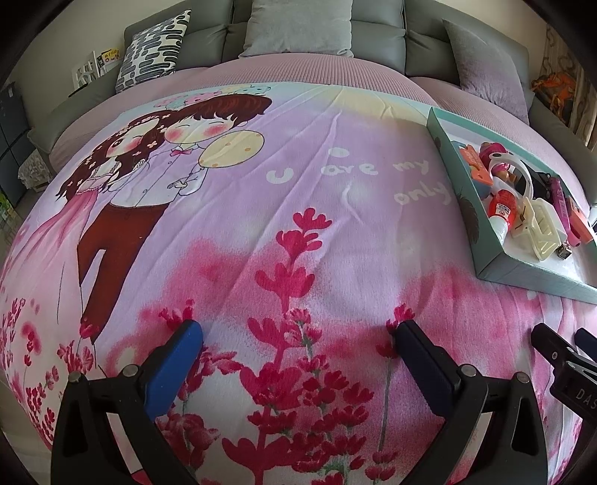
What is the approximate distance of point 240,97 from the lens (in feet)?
0.86

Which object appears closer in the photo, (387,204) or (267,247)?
(267,247)

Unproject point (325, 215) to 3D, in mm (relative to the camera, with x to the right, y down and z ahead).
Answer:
(18, -27, 144)

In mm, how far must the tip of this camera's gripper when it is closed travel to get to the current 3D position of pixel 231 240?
60

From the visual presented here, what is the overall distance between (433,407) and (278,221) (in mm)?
129

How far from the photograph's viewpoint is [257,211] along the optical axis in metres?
0.14

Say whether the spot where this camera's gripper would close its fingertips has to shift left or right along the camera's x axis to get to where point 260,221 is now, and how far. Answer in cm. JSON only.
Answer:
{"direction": "left", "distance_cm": 2.3}

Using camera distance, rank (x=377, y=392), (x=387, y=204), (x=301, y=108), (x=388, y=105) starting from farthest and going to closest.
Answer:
(x=388, y=105) > (x=301, y=108) > (x=387, y=204) > (x=377, y=392)

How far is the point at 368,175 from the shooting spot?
0.554 feet

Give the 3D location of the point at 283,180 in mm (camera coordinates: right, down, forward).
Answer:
(-11, -57, 163)

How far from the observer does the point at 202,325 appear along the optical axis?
0.343 feet

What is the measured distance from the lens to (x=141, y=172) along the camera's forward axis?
18.2 centimetres

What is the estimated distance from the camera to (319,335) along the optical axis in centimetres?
10.3

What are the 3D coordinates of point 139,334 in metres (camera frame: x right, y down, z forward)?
(-0.087, 0.042, 0.100)

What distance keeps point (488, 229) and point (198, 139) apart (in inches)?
10.60

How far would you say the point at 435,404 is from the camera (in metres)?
0.06

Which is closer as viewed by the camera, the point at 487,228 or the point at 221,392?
the point at 221,392

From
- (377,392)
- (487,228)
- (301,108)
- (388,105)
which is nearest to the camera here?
(377,392)

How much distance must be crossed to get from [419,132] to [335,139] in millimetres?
118

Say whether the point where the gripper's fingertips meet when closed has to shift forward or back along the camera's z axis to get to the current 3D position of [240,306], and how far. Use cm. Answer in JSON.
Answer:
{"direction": "back", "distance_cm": 2.0}

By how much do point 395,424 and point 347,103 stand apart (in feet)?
1.08

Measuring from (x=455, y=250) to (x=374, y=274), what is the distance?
0.07 m

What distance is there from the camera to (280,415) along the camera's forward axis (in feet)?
0.27

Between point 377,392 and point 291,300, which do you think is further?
point 291,300

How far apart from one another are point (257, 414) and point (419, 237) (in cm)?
13.8

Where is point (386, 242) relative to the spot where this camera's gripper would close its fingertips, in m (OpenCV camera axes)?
(0.055, -0.044, 0.003)

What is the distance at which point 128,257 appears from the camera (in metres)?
0.13
